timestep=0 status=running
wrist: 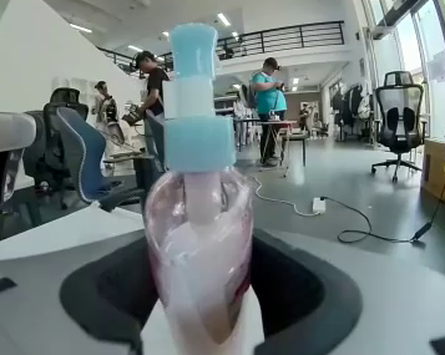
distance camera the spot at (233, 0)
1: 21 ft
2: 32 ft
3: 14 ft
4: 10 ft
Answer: 3
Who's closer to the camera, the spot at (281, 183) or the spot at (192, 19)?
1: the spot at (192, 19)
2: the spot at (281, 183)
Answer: 2
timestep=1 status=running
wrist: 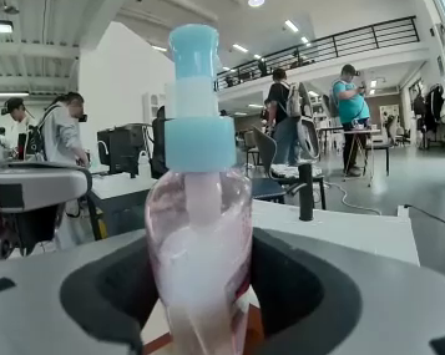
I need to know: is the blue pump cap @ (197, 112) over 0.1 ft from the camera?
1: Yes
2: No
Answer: 1
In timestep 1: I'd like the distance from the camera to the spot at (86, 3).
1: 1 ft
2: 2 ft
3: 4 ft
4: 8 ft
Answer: 3
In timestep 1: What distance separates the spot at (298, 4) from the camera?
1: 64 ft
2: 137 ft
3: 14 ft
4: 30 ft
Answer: 3
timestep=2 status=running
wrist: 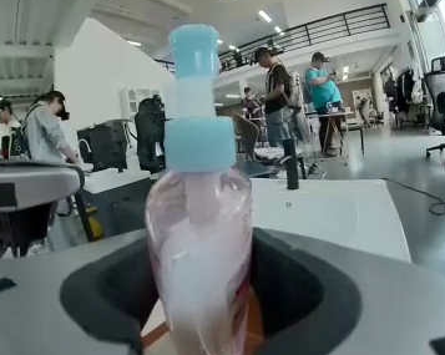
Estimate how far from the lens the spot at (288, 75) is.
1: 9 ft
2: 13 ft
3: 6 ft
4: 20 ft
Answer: 3
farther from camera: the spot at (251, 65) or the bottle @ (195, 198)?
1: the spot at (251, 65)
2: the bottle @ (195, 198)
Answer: 1
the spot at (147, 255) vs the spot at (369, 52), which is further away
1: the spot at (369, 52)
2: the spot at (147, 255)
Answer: 1
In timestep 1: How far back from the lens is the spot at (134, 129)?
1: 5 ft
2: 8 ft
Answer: 2
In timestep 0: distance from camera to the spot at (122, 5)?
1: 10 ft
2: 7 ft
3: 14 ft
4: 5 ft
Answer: 3
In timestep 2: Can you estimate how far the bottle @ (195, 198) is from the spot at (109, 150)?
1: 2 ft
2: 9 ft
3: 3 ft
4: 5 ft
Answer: 2
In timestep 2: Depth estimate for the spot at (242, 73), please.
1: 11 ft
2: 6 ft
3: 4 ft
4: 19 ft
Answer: 4
